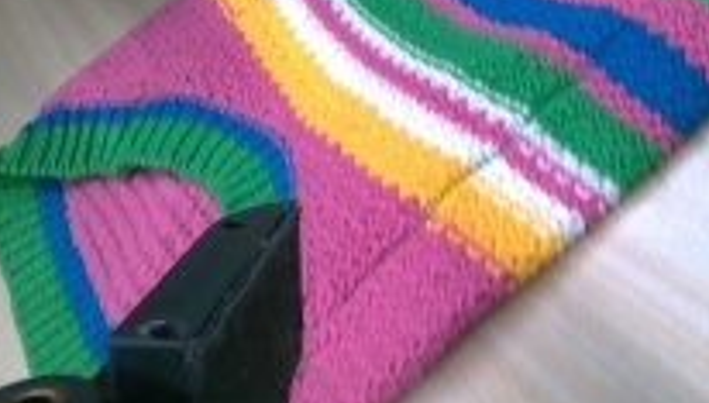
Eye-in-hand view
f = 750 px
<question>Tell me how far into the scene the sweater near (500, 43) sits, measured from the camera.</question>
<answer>Approximately 187 millimeters.</answer>
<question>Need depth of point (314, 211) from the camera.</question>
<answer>The depth is 187 millimeters.</answer>
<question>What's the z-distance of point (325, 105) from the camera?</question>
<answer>About 208 millimeters from the camera.</answer>
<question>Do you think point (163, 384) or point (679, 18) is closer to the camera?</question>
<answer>It's point (163, 384).</answer>
